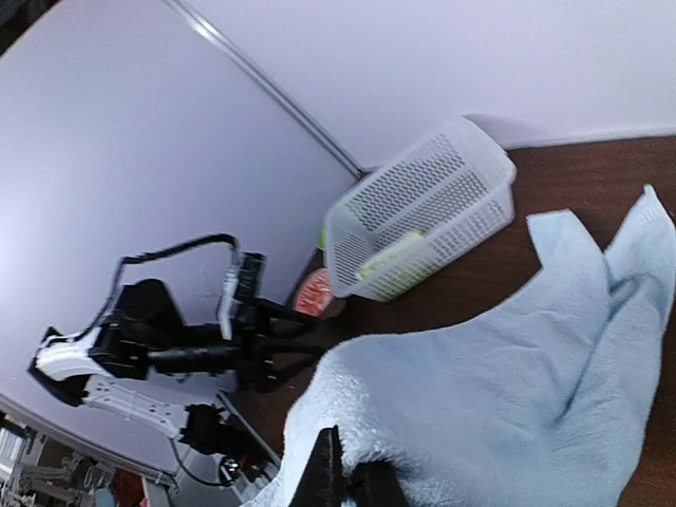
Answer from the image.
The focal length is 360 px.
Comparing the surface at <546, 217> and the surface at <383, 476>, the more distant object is the surface at <546, 217>.
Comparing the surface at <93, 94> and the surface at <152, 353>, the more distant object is the surface at <93, 94>.
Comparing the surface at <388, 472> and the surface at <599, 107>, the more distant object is the surface at <599, 107>.
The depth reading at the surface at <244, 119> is 84.7 cm.
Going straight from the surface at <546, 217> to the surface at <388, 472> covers 47.6 cm.
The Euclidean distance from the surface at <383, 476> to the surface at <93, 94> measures 88.5 cm.
